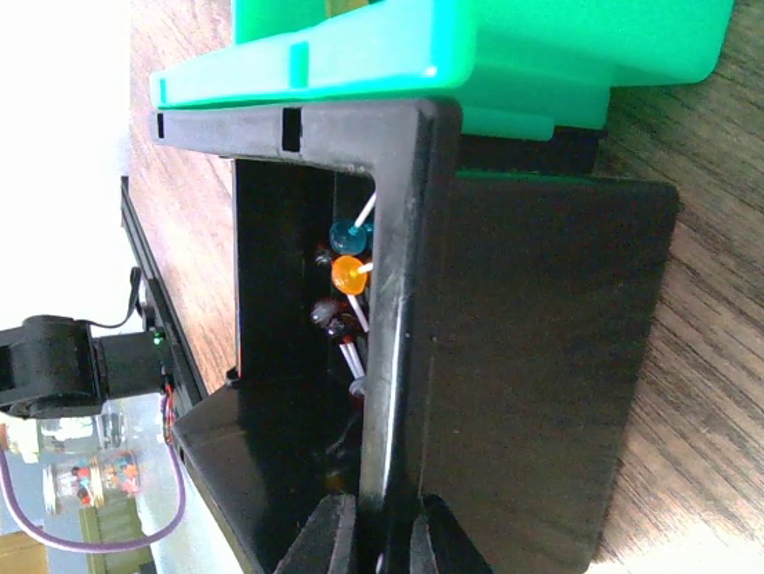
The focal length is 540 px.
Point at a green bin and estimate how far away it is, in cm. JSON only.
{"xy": [528, 65], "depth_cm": 8.8}
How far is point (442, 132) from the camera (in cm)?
6.4
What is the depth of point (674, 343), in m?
0.119
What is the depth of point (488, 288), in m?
0.087
